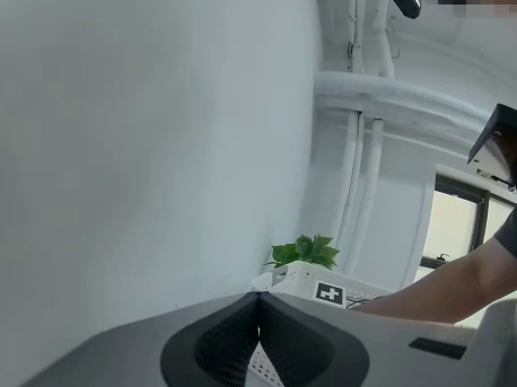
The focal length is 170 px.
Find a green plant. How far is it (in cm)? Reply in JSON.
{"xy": [314, 251], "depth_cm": 66.0}
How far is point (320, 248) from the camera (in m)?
0.665
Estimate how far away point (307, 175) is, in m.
1.408
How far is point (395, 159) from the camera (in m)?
1.196
